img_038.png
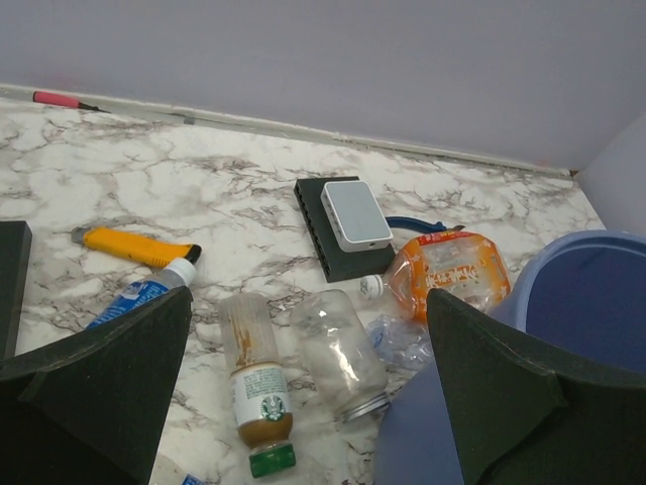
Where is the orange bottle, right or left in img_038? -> right
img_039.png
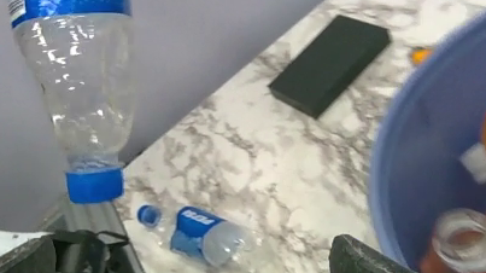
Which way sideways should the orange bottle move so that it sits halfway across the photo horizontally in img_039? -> left
